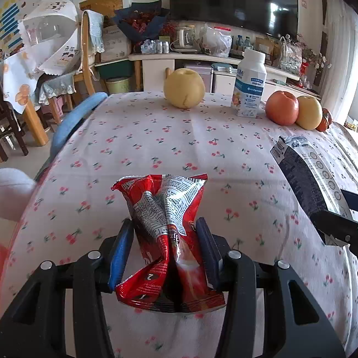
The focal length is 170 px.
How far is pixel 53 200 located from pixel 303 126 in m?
0.48

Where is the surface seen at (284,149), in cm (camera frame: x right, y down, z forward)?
(11.9, -3.2, 16.1)

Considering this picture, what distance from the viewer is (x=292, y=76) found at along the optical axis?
1.03 meters

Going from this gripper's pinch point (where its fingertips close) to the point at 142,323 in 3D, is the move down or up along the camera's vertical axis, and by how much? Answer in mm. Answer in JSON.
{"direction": "down", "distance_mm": 74}

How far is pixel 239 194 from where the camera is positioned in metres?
0.18

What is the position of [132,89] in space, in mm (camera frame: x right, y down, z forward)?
(-384, -769, 1256)

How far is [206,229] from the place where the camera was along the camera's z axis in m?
0.10

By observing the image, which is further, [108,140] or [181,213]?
[108,140]

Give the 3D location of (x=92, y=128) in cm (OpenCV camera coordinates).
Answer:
(-15.2, -9.1, 26.1)

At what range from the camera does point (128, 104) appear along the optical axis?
323 mm

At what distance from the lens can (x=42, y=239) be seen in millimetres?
125

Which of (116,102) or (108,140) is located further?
(116,102)

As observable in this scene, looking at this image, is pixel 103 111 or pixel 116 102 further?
pixel 116 102

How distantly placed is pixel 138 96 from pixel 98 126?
0.15m

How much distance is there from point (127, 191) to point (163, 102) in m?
0.27

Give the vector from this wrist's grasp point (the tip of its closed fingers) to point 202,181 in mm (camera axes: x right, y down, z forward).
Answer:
(30, -34, 6)

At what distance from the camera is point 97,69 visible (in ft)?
3.54

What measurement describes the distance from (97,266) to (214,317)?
98 millimetres

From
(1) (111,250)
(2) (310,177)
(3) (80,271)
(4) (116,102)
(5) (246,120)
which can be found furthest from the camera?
(4) (116,102)

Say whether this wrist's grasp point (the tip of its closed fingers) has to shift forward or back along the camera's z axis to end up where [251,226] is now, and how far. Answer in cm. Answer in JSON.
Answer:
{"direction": "forward", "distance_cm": 2.1}

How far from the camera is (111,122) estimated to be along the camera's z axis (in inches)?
10.70

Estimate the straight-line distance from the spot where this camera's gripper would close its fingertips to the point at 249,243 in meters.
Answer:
0.08

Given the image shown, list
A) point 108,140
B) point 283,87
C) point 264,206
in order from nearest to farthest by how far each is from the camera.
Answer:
point 264,206 < point 108,140 < point 283,87

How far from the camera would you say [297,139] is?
0.16 meters

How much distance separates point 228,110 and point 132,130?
19.7cm

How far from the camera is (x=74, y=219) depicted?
147mm

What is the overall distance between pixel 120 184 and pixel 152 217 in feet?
0.14
